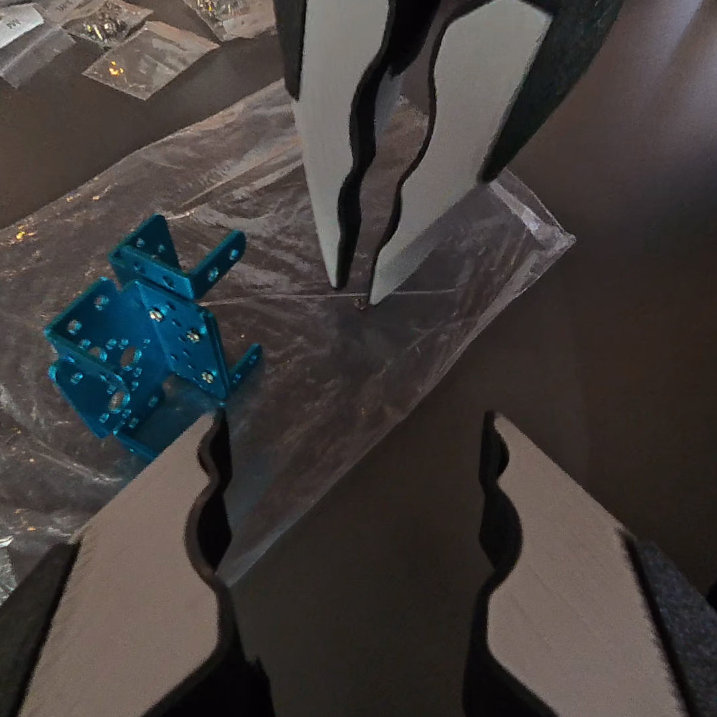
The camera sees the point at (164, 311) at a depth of 16 centimetres.
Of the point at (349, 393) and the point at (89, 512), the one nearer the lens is the point at (89, 512).
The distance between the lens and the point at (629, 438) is 20 centimetres.
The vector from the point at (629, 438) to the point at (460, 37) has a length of 14 centimetres.
